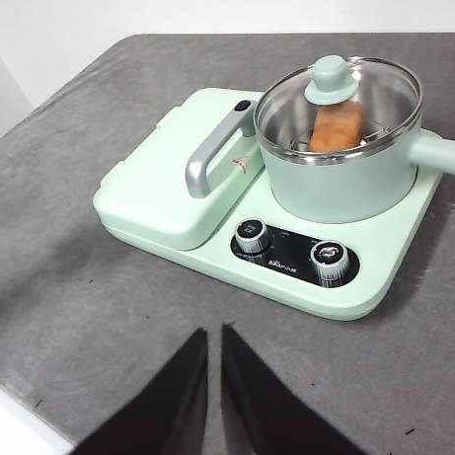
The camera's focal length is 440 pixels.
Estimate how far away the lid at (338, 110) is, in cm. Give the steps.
Real size: about 9.9 cm
Edge pixels: (338, 56), (338, 162)
Size in pixels = 162 - 56 = 106 px
Depth = focal length * real size / size in pixels = 440 * 9.9 / 106 = 41.1 cm
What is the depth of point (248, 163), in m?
0.514
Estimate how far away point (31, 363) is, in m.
0.512
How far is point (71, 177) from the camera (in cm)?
74.4
